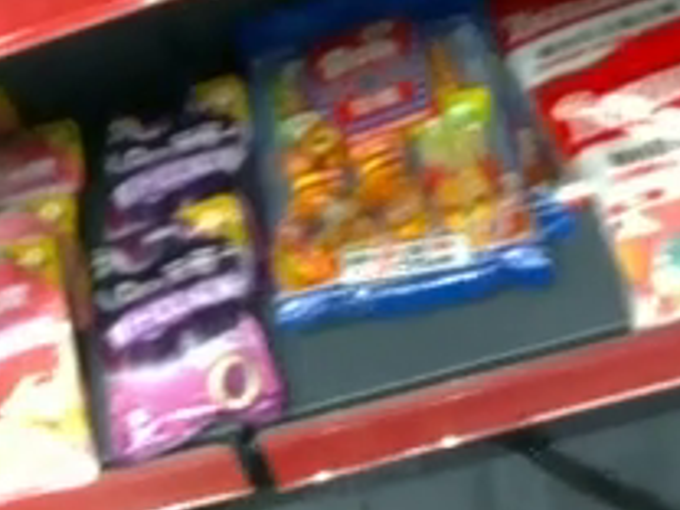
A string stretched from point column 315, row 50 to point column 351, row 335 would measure 0.193 meters.
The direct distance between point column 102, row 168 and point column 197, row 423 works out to 0.212 meters.
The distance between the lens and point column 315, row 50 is 0.708 meters.
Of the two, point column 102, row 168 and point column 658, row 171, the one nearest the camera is point column 658, row 171.
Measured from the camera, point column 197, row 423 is 0.638 meters away.
